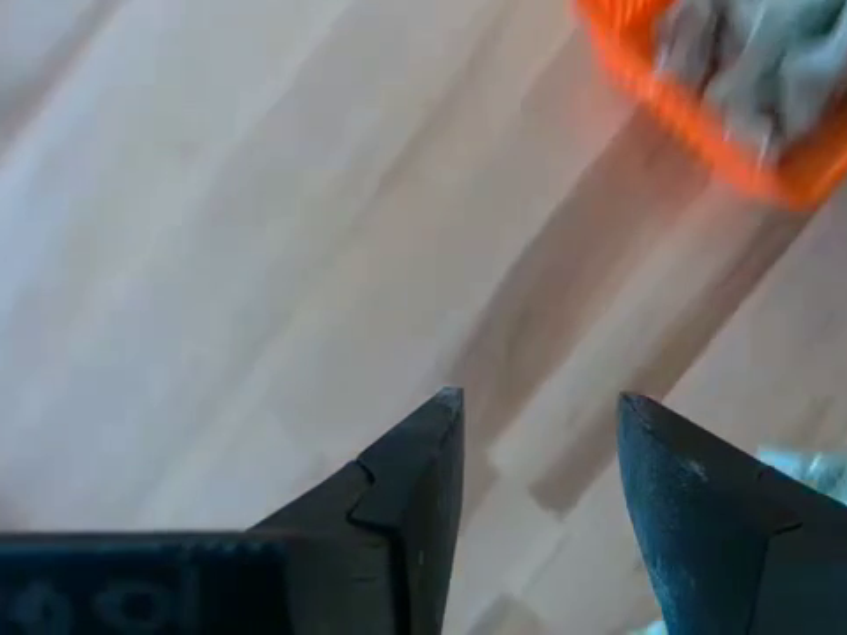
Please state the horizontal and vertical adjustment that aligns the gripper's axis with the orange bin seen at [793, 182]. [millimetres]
To line the gripper up with the orange bin seen at [793, 182] in its own frame, it should move 99 millimetres right and 32 millimetres up.

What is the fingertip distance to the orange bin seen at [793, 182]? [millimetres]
About 158 millimetres from the orange bin seen at [793, 182].

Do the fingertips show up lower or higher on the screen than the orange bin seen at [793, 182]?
In the picture, the fingertips appear lower than the orange bin seen at [793, 182].

